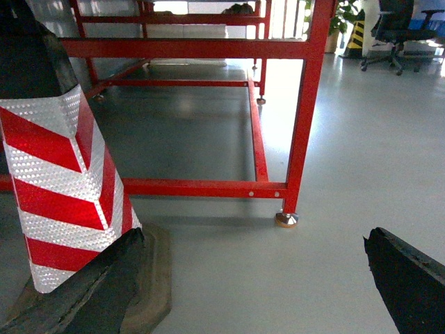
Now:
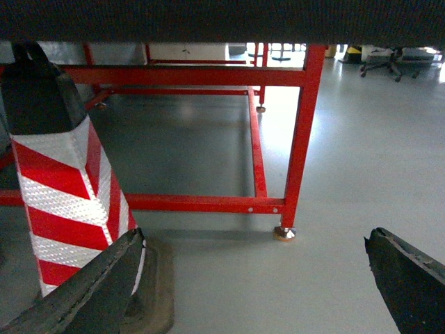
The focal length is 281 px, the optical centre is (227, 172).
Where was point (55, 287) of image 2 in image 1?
[45, 269]
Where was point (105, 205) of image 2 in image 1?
[97, 180]
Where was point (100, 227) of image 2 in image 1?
[92, 203]
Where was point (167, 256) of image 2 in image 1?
[164, 241]
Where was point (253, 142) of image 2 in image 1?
[253, 131]
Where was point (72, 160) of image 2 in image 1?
[61, 128]
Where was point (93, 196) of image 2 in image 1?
[84, 169]
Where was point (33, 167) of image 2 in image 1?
[19, 135]
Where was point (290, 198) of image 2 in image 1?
[292, 182]
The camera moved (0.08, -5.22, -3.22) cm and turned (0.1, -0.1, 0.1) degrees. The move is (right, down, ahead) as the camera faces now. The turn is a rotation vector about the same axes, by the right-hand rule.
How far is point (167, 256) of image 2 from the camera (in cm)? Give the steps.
In image 1: (164, 241)
Lens distortion: small
Corrected for the turn = (164, 241) rotated by (-0.1, 0.1, -0.1) degrees = (165, 242)
Parallax in y = 242 − 256 = -14 px
Pixels from centre = 242 − 172 = 70 px
Depth = (focal length × move down − pixels from centre × move ahead) / parallax = (281 × (-5.22) − 70 × (-3.22)) / (-14) = (-1466.82 − (-225.4)) / (-14) = -1241.42 / (-14) = 88.7 cm
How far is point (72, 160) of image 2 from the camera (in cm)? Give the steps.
In image 1: (61, 128)
Lens distortion: small
Corrected for the turn = (61, 128) rotated by (-0.1, 0.1, -0.1) degrees = (62, 129)
Parallax in y = 129 − 160 = -31 px
Pixels from centre = 129 − 172 = -43 px
Depth = (focal length × move down − pixels from centre × move ahead) / parallax = (281 × (-5.22) − (-43) × (-3.22)) / (-31) = (-1466.82 − 138.46) / (-31) = -1605.28 / (-31) = 51.8 cm
